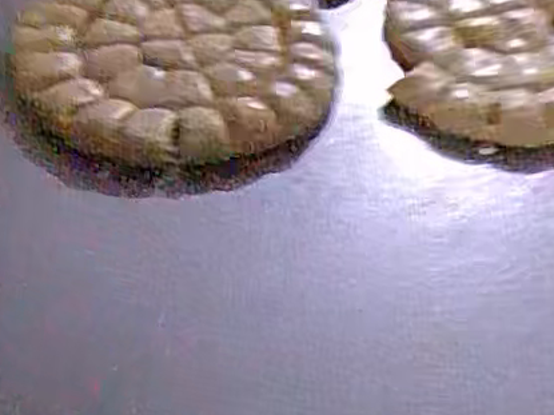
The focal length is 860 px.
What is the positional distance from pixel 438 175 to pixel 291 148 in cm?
11.0

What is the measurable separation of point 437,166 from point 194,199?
183 mm

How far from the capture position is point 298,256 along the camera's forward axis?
1.869 ft

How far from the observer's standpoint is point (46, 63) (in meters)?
0.685

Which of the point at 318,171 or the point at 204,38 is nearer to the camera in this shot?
the point at 318,171

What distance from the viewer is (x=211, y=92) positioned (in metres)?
0.658

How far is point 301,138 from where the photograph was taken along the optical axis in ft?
2.126

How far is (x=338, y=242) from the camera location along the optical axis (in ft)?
1.912

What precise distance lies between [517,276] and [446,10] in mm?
294

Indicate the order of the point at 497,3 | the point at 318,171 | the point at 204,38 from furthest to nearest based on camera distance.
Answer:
1. the point at 497,3
2. the point at 204,38
3. the point at 318,171

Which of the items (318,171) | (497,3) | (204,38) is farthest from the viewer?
(497,3)

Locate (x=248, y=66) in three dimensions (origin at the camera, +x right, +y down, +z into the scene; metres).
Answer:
(-0.022, -0.113, 0.680)

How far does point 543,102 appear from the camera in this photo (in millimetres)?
678

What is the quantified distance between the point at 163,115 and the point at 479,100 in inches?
9.71

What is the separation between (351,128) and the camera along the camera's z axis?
0.659m

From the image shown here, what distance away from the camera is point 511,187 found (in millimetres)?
629

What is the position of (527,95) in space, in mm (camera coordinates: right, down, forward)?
(197, -88, 683)

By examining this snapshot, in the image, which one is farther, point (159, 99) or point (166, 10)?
point (166, 10)

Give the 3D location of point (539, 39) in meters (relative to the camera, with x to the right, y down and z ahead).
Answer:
(0.223, -0.143, 0.736)

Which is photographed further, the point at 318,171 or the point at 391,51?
the point at 391,51

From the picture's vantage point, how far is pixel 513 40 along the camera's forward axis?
72.8 centimetres

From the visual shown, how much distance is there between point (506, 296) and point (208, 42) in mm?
313

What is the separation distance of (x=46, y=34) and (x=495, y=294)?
0.412 metres
